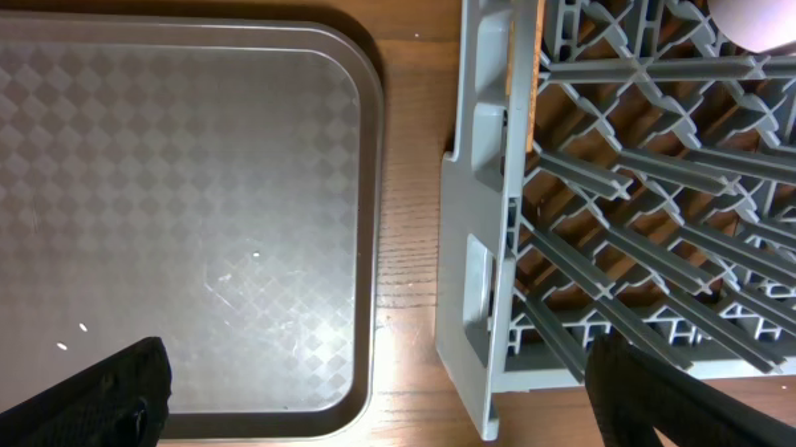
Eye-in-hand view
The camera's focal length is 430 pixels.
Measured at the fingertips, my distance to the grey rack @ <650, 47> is 10.5 inches.
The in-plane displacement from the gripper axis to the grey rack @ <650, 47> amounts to 6.6 inches to the right and 2.3 inches up.
